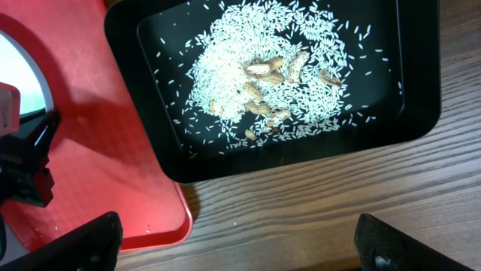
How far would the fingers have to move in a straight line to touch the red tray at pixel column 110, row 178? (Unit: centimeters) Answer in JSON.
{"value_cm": 28.8}
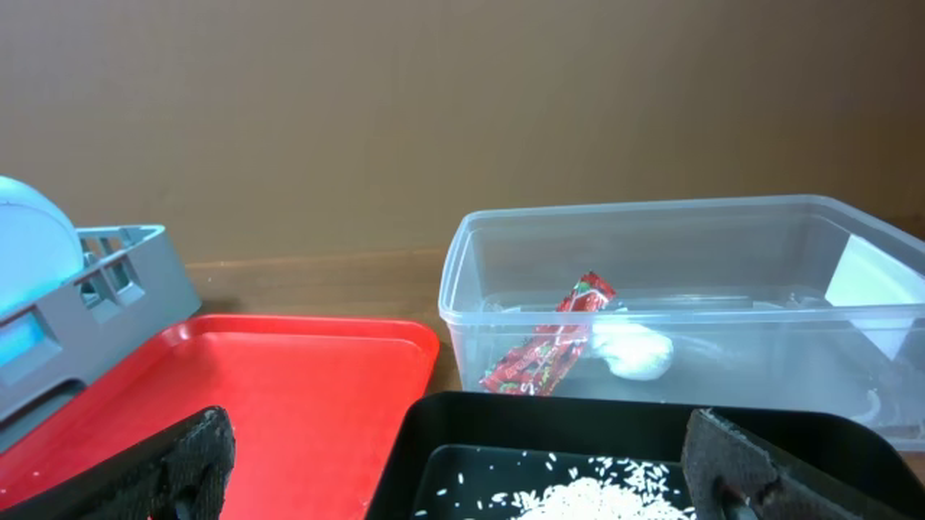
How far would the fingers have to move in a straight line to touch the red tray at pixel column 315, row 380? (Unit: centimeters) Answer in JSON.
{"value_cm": 33.8}
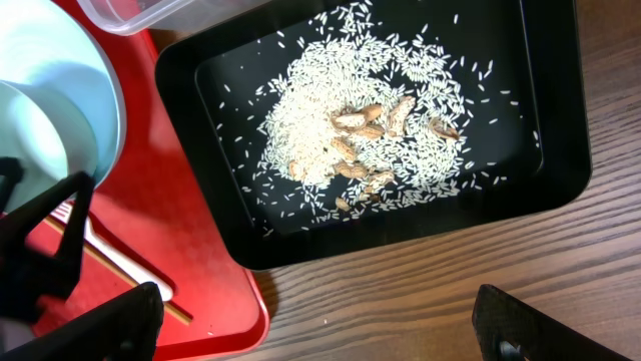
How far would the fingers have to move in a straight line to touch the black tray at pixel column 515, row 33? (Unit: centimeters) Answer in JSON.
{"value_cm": 23.2}
